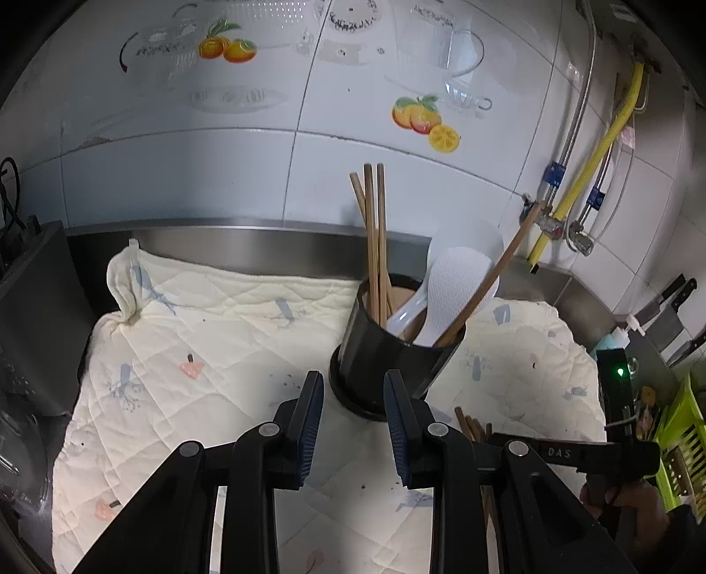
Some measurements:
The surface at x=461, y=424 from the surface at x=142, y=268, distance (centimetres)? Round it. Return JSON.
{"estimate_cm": 41}
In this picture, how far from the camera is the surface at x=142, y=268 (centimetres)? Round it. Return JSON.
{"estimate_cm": 25}
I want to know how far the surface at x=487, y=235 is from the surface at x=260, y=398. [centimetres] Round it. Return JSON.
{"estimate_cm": 28}
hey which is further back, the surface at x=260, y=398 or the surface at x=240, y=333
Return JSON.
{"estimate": "surface at x=240, y=333"}
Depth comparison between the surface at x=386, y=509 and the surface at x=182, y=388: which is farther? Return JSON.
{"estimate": "surface at x=182, y=388"}
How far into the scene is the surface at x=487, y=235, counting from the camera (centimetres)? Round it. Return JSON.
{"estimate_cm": 25}
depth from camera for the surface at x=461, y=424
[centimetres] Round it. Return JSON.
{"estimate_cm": 27}
